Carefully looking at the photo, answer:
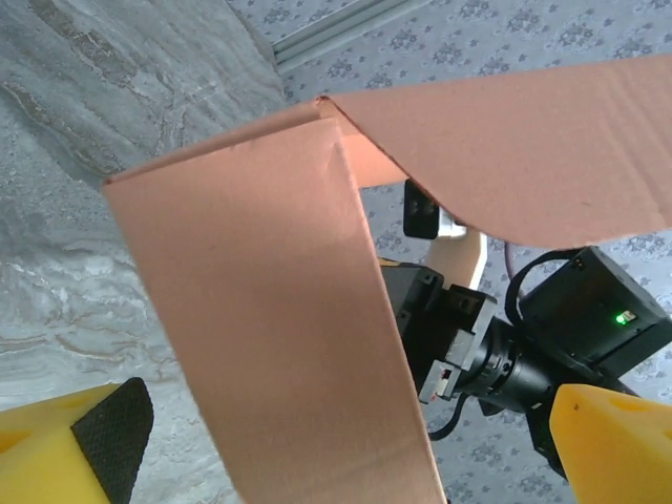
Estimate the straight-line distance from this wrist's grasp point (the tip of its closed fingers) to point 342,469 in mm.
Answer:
13

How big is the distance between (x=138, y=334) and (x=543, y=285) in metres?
0.29

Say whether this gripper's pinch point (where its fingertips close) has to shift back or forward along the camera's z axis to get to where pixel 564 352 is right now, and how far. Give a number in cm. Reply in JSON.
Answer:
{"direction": "forward", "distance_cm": 16.0}

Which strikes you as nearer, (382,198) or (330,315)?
(330,315)

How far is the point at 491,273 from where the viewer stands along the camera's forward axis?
2.236ft

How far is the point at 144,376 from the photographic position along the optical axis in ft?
1.02

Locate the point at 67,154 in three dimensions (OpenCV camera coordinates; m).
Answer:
(-0.203, -0.073, 0.302)

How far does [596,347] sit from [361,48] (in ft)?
2.29

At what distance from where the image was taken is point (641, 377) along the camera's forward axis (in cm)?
54.5

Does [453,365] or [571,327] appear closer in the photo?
[453,365]

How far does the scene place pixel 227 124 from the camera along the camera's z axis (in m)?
0.53

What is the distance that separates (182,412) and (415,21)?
0.73 meters

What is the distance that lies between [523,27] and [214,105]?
0.52 m

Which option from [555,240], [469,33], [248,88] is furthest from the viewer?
[469,33]

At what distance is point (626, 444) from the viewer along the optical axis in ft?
0.22

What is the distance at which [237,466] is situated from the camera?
8.7 centimetres

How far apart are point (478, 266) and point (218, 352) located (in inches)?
7.74

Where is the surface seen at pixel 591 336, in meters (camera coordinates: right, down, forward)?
(0.150, 0.050, 0.244)

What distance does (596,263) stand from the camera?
0.24m

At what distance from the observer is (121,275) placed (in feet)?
1.04

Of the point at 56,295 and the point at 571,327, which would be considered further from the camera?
the point at 56,295

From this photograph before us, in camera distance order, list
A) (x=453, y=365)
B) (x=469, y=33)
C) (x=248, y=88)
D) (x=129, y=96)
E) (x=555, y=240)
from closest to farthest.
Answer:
(x=555, y=240)
(x=453, y=365)
(x=129, y=96)
(x=248, y=88)
(x=469, y=33)

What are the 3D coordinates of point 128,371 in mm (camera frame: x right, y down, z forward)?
(-156, 87, 300)

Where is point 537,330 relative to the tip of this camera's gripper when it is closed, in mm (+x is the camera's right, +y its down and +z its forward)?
(121, 14, 164)

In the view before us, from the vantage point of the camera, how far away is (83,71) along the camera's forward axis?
0.34 m

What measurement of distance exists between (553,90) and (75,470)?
0.376ft

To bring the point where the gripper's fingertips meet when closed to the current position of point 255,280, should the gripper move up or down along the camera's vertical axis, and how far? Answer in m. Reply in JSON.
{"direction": "up", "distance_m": 0.030}
